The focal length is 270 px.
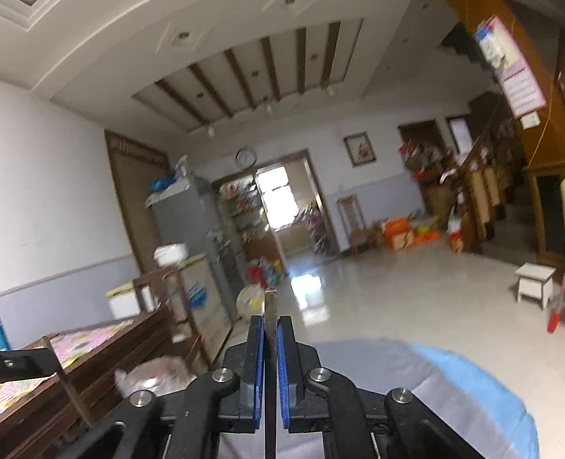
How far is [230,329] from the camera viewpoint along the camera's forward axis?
2.611 metres

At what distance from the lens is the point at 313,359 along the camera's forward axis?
9.1cm

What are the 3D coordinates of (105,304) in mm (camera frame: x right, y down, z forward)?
(-1393, 567, 1690)

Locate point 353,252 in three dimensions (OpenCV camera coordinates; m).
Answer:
(1.213, 0.375, 4.382)

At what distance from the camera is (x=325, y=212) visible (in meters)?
4.547

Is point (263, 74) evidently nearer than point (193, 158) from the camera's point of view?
Yes

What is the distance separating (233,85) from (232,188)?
81.54 inches

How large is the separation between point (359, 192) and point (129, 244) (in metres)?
3.662

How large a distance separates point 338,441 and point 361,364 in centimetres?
57.8

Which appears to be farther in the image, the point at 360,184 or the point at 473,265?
the point at 360,184

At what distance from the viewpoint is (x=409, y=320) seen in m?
1.717

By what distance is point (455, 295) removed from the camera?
1.786 meters

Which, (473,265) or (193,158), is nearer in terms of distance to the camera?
(473,265)

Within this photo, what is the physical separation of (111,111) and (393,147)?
4.411 metres

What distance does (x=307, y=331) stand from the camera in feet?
7.067

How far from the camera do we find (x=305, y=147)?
14.772 ft

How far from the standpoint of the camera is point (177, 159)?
4.045 metres
